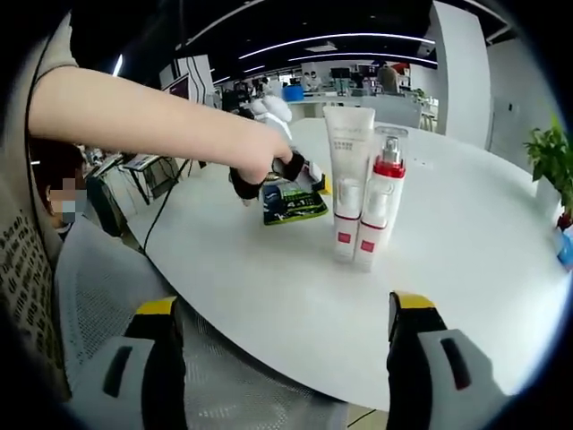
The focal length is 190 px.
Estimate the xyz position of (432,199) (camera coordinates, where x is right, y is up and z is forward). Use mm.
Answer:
(320, 32, 315)

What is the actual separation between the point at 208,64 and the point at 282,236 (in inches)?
202.87

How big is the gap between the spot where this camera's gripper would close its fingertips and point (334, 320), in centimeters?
9.5

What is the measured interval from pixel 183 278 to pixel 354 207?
26.9 cm

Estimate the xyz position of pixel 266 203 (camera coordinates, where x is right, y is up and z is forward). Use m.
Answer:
(-0.038, 0.021, 0.383)

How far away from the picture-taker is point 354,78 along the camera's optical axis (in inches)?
144.12

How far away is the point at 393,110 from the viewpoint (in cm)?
94.6

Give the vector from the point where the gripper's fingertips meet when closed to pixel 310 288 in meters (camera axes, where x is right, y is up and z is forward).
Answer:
(0.020, -0.038, 0.094)

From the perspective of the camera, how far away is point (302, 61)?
4099 mm

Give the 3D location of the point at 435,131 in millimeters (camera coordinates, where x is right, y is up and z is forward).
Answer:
(2291, 1264, 1971)

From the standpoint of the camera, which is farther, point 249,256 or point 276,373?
point 249,256

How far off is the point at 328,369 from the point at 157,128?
0.897 feet

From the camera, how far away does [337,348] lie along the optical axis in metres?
0.155

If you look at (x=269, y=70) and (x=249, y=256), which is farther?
(x=269, y=70)

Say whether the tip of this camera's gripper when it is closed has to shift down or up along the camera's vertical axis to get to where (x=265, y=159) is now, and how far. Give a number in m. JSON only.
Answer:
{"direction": "up", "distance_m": 0.113}

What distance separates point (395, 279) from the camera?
0.672 ft

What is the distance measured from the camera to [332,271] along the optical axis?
0.774ft

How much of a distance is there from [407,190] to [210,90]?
187.56 inches

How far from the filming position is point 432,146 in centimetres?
56.1

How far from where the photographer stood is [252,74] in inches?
168.57

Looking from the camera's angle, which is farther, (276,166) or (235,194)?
(235,194)

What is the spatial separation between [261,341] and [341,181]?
0.636 ft

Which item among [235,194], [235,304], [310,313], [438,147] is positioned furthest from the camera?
[438,147]

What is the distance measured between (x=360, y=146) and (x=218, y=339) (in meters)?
0.288

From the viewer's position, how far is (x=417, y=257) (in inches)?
8.71

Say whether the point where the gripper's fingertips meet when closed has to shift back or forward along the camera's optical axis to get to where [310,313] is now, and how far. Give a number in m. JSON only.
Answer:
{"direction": "forward", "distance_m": 0.068}

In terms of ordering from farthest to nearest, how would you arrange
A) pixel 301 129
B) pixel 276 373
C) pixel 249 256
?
pixel 301 129, pixel 249 256, pixel 276 373
